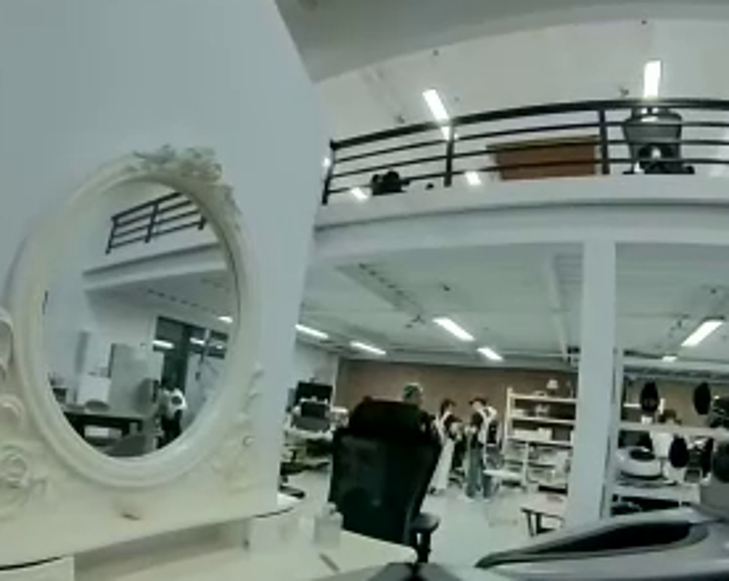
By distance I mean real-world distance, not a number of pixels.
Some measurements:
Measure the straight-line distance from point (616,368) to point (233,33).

about 2.54 m

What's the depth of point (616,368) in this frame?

about 2.19 m

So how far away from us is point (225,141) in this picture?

about 0.94 m

